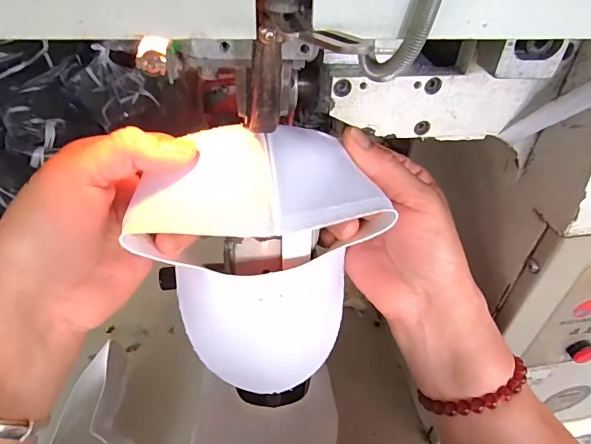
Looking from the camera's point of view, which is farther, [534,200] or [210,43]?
[534,200]

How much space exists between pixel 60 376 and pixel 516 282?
0.257 m

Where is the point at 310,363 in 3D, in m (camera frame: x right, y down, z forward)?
(0.009, 0.085, 0.257)

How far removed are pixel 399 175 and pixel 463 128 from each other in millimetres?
41

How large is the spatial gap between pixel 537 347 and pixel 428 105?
0.660 ft

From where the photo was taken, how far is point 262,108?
178 mm

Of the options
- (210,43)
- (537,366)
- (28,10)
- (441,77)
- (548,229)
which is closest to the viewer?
(28,10)

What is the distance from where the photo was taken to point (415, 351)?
26.0 centimetres

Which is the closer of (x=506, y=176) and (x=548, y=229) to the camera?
(x=548, y=229)

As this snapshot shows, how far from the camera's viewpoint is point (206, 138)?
212 millimetres

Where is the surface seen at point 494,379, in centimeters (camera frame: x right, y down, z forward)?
(11.8, 9.3, 24.7)

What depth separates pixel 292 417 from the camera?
0.311 meters

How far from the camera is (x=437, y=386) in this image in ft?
0.842

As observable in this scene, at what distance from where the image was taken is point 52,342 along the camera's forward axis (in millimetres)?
206

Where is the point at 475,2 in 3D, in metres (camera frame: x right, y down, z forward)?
(0.055, -0.067, 0.129)

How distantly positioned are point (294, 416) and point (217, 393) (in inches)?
2.43

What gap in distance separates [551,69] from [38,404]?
27.7 cm

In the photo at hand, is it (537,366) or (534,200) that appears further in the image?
(537,366)

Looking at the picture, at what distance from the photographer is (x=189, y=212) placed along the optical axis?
196mm

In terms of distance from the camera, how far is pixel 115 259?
0.733 ft

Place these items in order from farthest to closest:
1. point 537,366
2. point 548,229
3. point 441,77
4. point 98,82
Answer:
point 98,82 > point 537,366 > point 548,229 > point 441,77

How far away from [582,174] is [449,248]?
74 mm

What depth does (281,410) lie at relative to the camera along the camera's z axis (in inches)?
12.13
